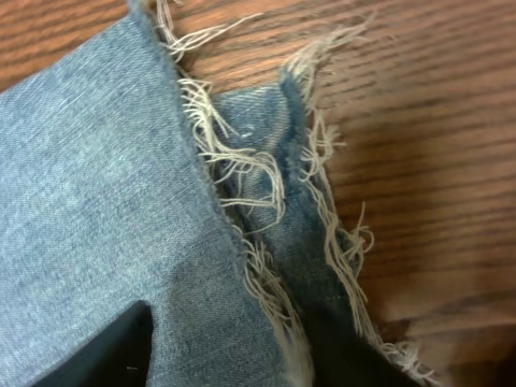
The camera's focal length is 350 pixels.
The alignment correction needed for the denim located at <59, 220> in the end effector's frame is 6 centimetres to the left and 1 centimetre up.
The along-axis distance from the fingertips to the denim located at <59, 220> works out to 4 centimetres.
